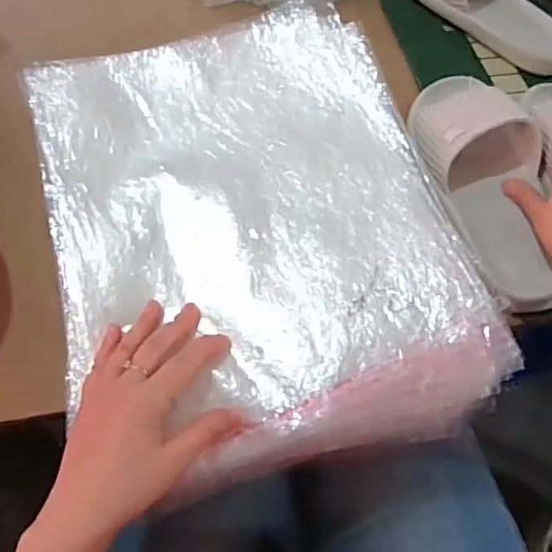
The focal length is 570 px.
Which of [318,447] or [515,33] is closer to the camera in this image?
[318,447]

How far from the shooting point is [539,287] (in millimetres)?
504

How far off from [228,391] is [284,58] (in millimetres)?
343

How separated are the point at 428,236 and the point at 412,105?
8.37 inches

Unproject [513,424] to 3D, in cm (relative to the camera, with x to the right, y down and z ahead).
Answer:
(46.5, 28.6, 112.1)

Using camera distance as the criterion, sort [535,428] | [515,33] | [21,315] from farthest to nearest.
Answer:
[535,428]
[515,33]
[21,315]

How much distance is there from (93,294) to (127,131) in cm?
16.4

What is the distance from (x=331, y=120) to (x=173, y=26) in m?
0.31

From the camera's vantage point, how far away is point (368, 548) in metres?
0.51

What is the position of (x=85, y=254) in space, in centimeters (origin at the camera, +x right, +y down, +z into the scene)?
(-15.9, -2.0, 48.3)

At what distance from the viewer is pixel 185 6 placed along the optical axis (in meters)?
0.73

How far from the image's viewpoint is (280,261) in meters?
0.49

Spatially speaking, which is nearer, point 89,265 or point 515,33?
point 89,265

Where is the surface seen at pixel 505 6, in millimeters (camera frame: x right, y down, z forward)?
(295, -347, 690)

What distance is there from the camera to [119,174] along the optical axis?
51.7cm

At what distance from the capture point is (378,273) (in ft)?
1.56

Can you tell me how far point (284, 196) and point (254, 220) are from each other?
3.7cm

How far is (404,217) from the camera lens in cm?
49.7

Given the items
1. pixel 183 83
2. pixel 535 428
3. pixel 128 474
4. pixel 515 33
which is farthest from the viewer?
pixel 535 428

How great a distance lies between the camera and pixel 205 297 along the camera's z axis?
480mm

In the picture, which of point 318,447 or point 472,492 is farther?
point 472,492

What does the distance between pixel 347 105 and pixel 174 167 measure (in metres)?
0.18

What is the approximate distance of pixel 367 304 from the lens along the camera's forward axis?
464mm
